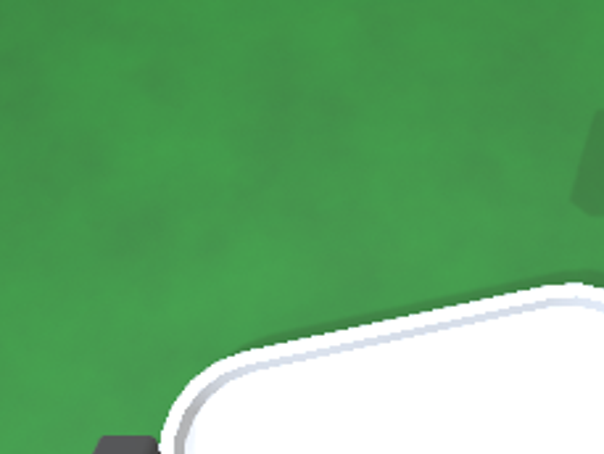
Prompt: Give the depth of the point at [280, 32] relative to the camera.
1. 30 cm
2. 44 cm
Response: 2.

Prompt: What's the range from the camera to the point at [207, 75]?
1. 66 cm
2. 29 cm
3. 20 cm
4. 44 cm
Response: 4.

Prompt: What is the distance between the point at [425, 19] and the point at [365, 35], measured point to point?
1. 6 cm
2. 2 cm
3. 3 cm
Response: 3.

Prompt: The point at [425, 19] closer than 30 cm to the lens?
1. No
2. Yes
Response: 1.

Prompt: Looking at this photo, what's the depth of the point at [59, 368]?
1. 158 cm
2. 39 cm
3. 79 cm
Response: 2.

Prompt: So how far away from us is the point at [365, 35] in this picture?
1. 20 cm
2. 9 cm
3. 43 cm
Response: 3.

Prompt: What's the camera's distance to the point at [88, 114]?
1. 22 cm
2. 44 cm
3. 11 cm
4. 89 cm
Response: 2.

